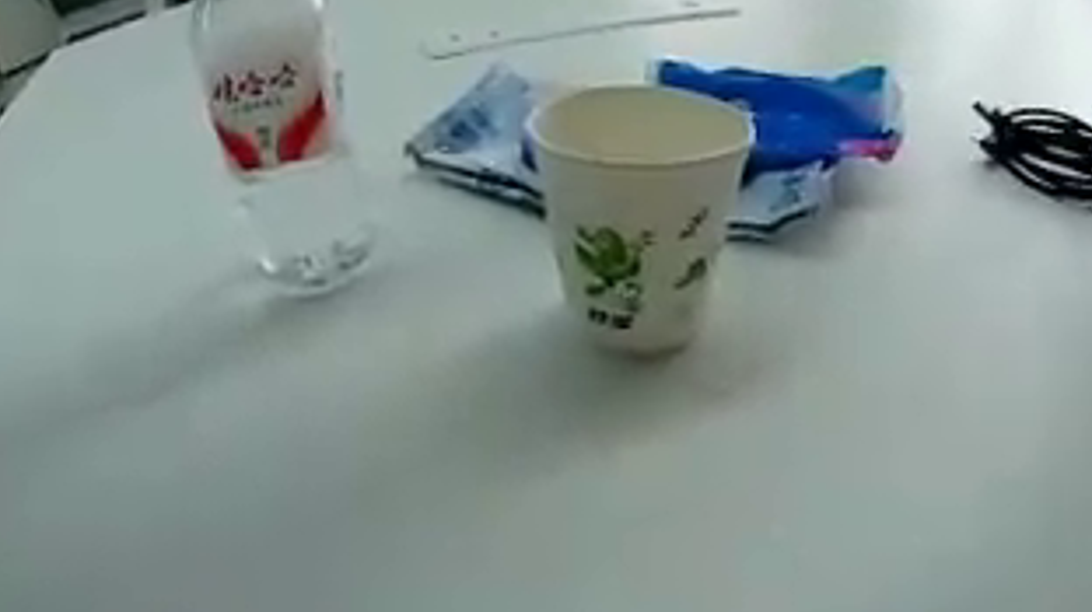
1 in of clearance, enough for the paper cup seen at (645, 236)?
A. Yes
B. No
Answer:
B
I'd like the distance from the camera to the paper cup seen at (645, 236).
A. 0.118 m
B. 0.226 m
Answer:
B
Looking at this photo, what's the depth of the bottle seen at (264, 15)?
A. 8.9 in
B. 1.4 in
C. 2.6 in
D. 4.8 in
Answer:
A
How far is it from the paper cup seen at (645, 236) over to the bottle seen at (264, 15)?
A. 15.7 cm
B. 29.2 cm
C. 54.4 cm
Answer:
A
